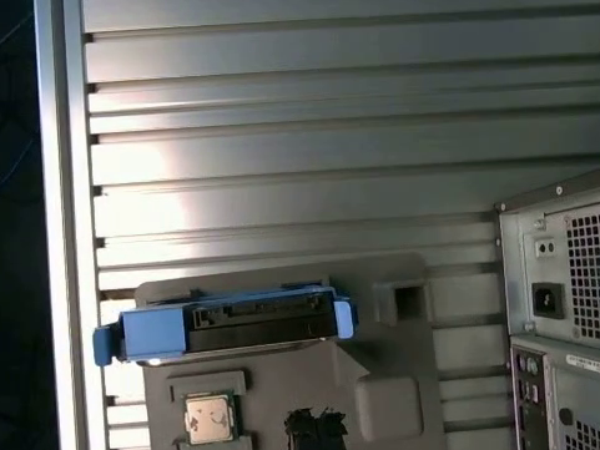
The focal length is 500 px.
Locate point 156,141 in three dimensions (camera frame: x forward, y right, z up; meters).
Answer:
(0.376, -0.109, 0.063)

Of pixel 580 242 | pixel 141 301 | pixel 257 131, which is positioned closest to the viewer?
pixel 580 242

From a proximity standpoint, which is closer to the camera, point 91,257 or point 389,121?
point 91,257

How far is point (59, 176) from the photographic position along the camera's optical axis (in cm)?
36.7

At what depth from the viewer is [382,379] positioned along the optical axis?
230 mm

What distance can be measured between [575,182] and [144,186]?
28.9cm

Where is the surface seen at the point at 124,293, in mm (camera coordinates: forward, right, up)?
(366, -133, -52)

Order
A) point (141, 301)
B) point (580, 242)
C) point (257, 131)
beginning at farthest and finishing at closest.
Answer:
point (257, 131) > point (141, 301) > point (580, 242)

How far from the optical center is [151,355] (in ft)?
0.681

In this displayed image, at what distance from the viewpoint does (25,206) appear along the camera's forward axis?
1148mm

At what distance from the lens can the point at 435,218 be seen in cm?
38.5

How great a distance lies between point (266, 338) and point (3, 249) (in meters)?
1.148

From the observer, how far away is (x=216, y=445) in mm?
340

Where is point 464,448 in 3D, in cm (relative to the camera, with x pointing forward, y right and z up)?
(36.9, 12.6, -17.0)

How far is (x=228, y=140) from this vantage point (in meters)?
0.380

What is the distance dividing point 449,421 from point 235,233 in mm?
217

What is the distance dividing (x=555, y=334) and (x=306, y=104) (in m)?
0.243

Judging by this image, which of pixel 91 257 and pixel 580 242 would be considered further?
pixel 91 257

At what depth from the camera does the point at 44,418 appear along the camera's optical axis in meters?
1.109

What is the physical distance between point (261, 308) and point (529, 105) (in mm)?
297

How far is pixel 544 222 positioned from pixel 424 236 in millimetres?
82

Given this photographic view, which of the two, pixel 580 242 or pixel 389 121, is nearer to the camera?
pixel 580 242

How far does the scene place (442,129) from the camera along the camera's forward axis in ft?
1.285
